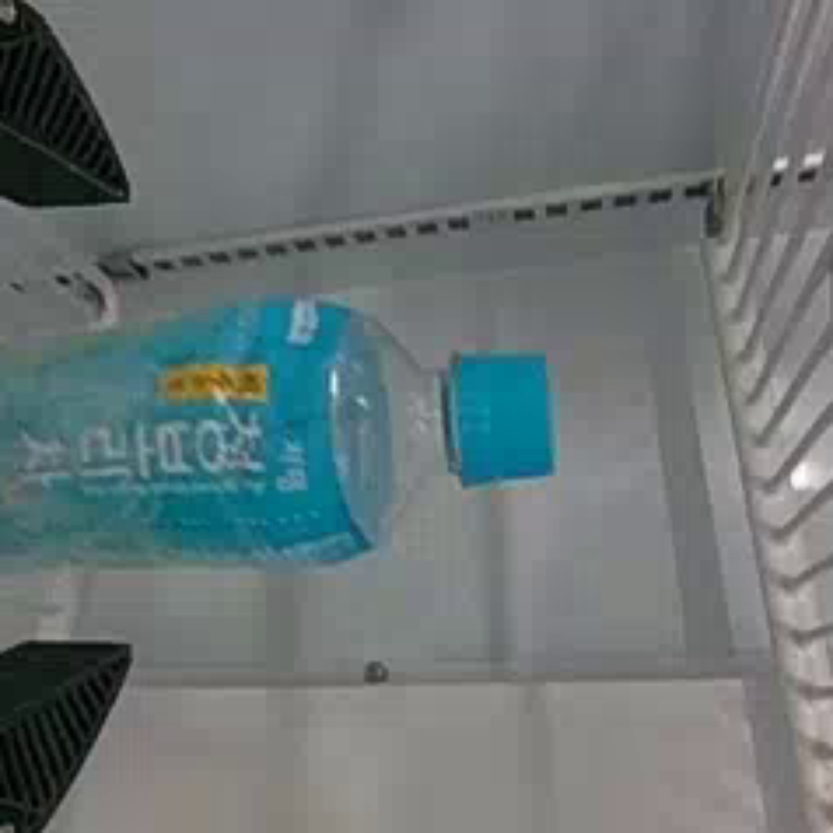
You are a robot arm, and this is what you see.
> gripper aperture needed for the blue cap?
Something like 22 mm.
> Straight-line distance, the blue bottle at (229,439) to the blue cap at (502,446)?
Just about 59 mm.
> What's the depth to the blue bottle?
162 mm or so.
